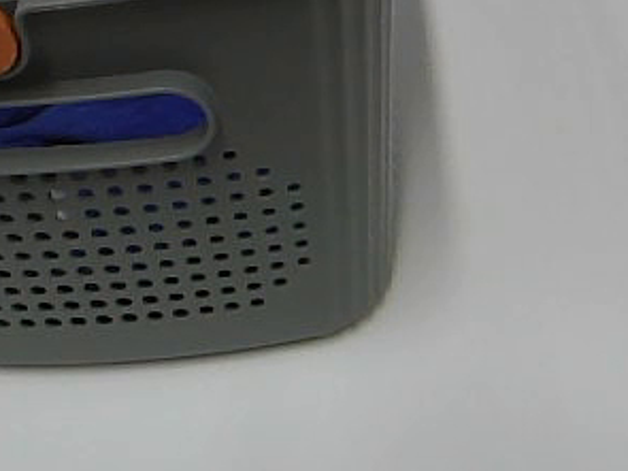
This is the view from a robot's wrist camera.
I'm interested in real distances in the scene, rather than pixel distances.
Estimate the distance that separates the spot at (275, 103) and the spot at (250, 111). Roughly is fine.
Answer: roughly 1 cm
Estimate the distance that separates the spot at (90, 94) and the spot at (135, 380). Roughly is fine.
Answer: roughly 16 cm
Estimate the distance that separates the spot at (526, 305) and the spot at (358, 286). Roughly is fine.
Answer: roughly 8 cm
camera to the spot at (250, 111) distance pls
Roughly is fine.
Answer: roughly 34 cm
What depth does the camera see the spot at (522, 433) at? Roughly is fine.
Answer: roughly 41 cm
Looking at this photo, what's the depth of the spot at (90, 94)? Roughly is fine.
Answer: roughly 32 cm
